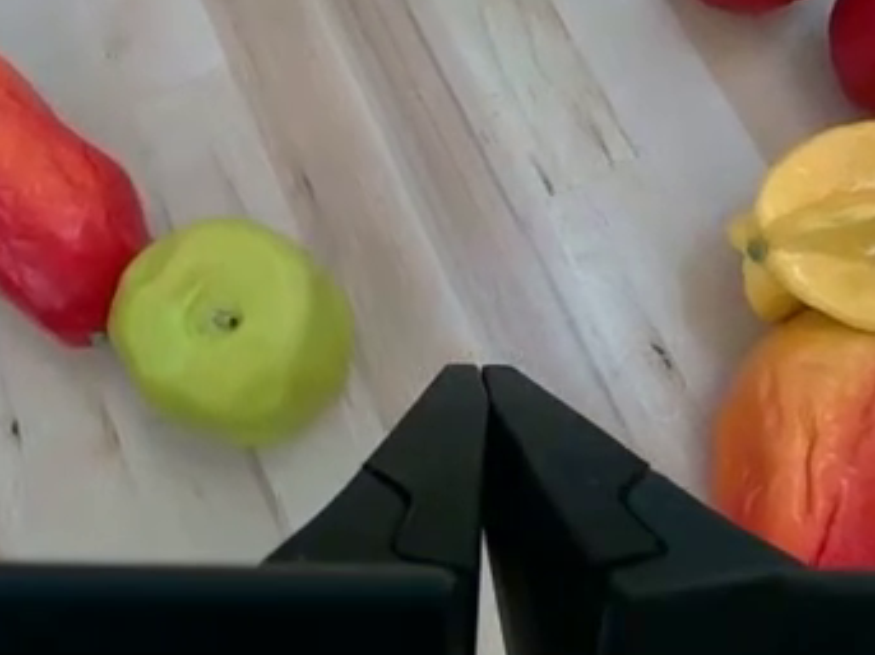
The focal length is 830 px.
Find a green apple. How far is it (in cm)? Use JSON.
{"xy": [228, 330], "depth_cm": 23.9}
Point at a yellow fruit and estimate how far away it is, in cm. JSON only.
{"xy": [873, 233], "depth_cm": 25.2}
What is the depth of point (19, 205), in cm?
26.3
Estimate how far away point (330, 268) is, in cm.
30.9
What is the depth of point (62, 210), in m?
0.26
